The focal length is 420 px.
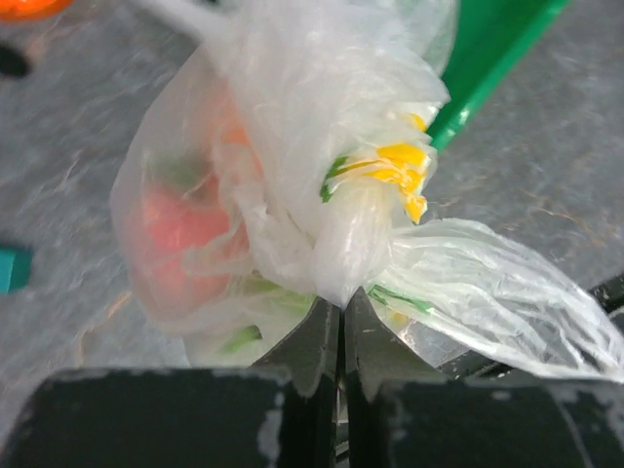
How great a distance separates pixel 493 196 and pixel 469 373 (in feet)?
0.529

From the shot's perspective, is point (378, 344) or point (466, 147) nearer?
point (378, 344)

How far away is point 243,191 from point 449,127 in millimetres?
194

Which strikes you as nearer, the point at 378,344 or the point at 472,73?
the point at 378,344

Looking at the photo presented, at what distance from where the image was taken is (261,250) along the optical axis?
135 millimetres

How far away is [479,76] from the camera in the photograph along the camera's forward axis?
0.300 meters

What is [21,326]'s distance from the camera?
30.2 cm

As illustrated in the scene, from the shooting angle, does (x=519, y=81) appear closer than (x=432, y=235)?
No

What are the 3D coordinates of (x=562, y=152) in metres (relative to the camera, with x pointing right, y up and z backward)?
(0.235, 0.077, -0.376)

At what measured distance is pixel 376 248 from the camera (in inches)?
5.05

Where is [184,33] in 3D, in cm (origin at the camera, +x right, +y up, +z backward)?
(-9.1, 14.5, -31.3)

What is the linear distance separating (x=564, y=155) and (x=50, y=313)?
441 mm

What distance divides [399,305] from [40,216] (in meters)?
0.262

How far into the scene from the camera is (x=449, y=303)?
168 millimetres

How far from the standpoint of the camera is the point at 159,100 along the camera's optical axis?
0.998 ft

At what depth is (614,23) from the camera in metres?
0.381

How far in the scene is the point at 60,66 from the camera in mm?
299

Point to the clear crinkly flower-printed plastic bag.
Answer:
(318, 146)
